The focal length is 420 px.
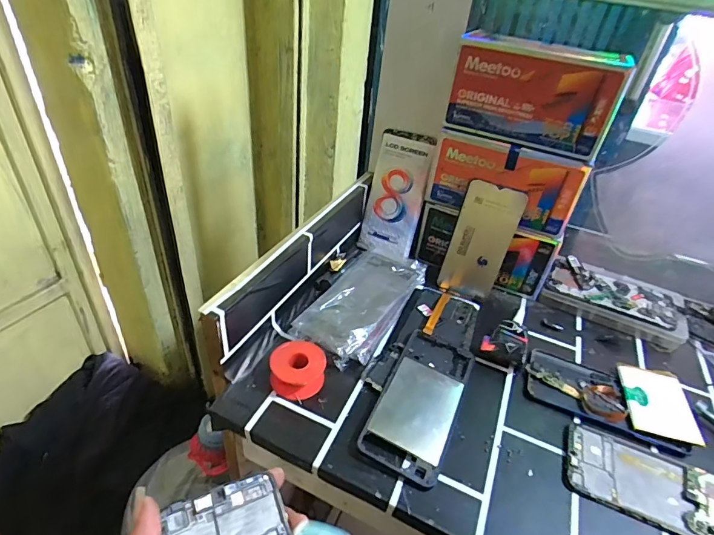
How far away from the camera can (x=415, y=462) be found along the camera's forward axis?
1.186ft

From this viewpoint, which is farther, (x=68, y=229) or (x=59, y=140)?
(x=68, y=229)

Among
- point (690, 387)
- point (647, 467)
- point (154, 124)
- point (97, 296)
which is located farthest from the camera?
point (97, 296)

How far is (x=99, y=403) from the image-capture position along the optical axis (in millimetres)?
847

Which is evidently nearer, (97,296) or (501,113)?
(501,113)

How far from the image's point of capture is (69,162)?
72.6 cm

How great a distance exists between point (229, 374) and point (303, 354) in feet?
0.241

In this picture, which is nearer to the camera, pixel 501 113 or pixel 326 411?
pixel 326 411

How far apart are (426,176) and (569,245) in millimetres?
265

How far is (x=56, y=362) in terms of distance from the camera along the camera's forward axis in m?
0.887

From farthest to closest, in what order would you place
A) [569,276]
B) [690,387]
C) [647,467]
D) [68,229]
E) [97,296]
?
1. [97,296]
2. [68,229]
3. [569,276]
4. [690,387]
5. [647,467]

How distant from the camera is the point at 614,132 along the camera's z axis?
1.698 feet

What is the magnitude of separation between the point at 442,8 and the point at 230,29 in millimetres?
488

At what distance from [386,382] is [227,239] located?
2.246 feet

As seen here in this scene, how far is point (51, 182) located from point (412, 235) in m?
0.646

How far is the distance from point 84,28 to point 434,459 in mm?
697

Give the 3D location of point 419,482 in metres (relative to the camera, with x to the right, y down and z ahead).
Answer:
(0.053, 0.180, 0.349)

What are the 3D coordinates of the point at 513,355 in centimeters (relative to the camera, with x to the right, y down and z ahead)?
(16.8, 9.5, 44.9)

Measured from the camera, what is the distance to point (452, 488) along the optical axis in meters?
0.353

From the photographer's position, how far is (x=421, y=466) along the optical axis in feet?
1.182

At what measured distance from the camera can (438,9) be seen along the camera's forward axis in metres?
0.474

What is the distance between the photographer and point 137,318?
0.902 metres

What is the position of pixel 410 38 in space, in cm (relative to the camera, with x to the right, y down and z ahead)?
(6.6, -28.0, 51.1)
